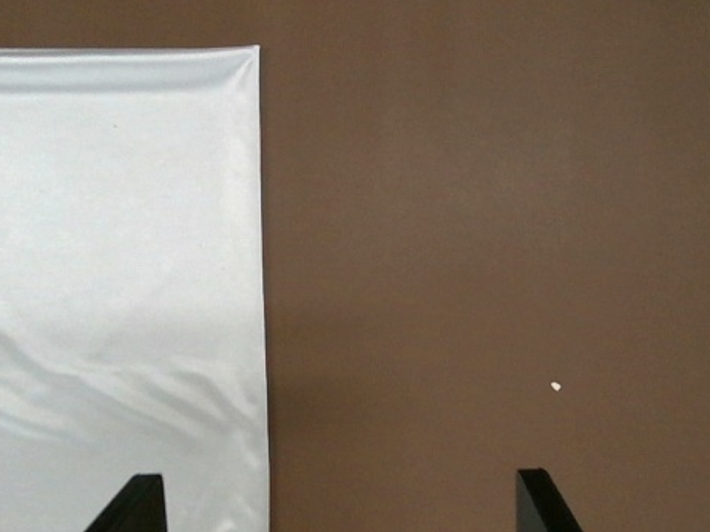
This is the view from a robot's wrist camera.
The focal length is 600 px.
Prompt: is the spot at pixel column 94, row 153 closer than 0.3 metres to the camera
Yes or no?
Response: No.

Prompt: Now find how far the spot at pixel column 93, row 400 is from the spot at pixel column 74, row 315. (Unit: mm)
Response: 90 millimetres.

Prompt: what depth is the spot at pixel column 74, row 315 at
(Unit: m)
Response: 0.624 metres.

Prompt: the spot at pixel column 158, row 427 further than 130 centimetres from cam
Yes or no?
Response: No.

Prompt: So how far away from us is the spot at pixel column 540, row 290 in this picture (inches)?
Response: 24.1 inches.

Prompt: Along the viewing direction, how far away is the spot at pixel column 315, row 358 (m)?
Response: 0.621 metres.

